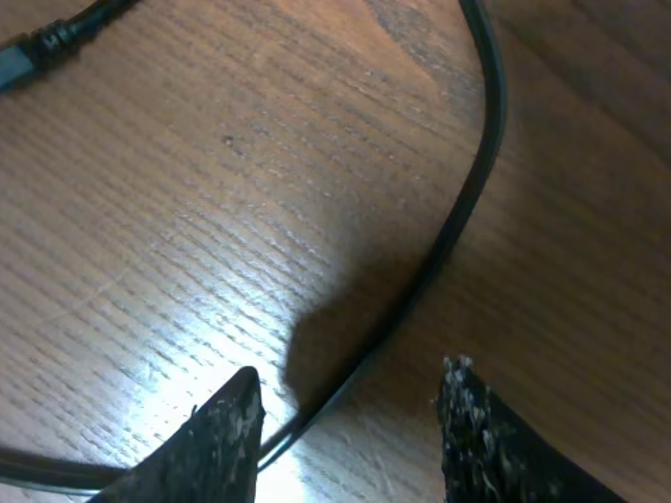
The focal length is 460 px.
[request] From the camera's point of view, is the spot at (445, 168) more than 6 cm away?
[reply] yes
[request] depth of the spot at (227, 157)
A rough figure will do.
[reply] Roughly 11 cm.
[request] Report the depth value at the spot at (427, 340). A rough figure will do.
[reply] Its depth is about 11 cm.
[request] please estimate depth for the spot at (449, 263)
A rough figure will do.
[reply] Maybe 11 cm.
